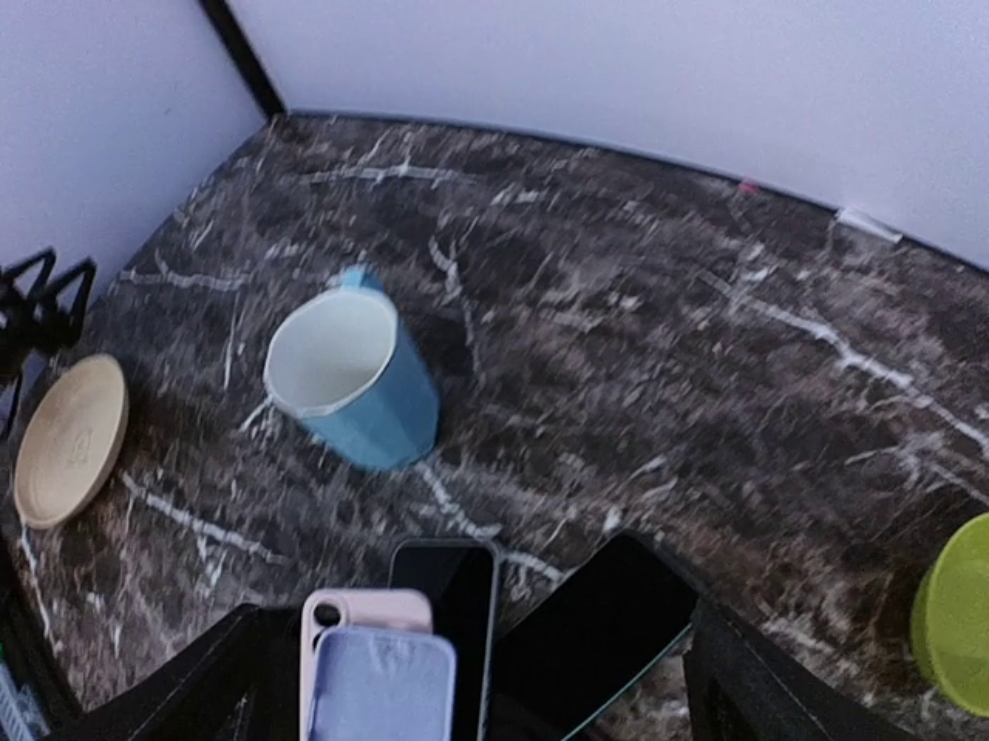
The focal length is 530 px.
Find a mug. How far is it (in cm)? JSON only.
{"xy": [345, 369], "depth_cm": 31.1}
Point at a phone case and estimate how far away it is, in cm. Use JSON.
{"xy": [376, 609], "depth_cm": 27.5}
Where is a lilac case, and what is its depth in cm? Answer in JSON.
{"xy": [382, 687], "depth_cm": 24.8}
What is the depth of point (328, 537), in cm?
34.3
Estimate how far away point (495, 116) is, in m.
0.566
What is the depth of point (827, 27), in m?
0.282
